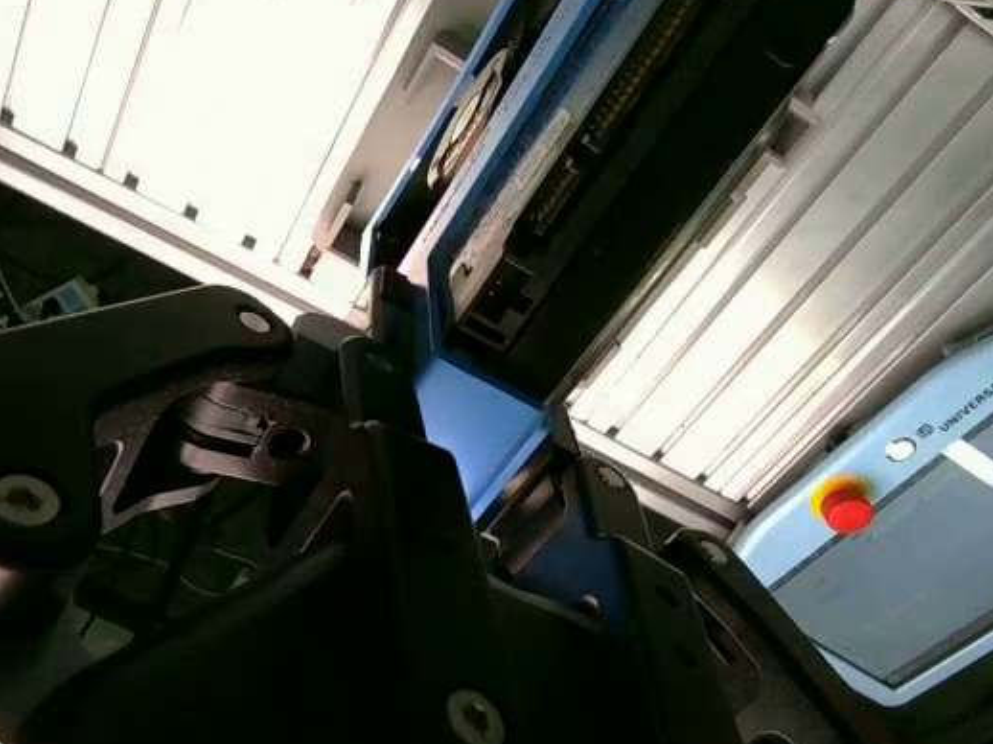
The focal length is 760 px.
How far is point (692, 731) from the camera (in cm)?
7.8
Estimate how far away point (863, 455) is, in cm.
48.4
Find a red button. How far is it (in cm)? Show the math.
Location: (848, 511)
Edge pixels: (838, 491), (858, 532)
Span in pixels = √((858 - 838)² + (532 - 491)²) = 46 px
Physical span ≈ 3.0 cm
Distance from the camera = focal length · physical span / span in pixels = 760 · 3.0 / 46 = 49.6 cm
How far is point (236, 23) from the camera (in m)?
0.412
